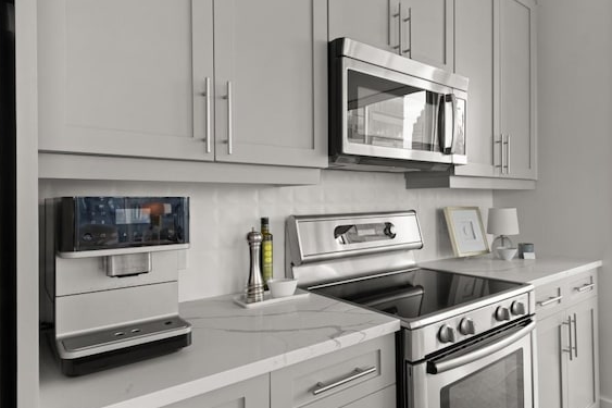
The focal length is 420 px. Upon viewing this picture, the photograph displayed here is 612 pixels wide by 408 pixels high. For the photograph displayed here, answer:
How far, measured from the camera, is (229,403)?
38.0 inches

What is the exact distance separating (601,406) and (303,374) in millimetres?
2132

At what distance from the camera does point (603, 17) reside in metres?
2.28

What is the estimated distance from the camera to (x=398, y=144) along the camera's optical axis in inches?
65.6

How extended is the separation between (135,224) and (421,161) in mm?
1202

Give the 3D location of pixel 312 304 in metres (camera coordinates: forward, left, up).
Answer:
(1.48, -0.02, -0.36)

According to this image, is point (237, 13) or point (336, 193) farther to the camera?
point (336, 193)

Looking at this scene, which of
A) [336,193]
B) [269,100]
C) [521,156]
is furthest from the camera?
[521,156]

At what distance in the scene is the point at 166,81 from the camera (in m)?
1.15

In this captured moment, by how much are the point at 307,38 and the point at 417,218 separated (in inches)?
48.7

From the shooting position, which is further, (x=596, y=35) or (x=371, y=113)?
(x=596, y=35)

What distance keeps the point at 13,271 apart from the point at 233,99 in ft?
2.37

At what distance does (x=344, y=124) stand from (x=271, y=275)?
0.65m

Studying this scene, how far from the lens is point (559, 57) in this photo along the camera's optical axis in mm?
2460

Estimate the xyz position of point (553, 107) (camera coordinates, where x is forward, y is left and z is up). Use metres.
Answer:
(2.48, -1.50, 0.58)

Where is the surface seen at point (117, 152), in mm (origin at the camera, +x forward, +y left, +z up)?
(1066, 474, 129)

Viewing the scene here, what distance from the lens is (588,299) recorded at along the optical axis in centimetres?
220

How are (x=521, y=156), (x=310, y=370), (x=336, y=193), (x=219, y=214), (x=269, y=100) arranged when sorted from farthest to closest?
(x=521, y=156), (x=336, y=193), (x=219, y=214), (x=269, y=100), (x=310, y=370)

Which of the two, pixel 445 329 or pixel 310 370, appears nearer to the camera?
pixel 310 370

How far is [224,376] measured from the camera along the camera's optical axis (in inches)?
36.4

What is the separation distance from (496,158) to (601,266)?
86 centimetres

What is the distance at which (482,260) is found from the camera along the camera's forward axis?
241 cm

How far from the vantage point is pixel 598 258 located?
2295 millimetres
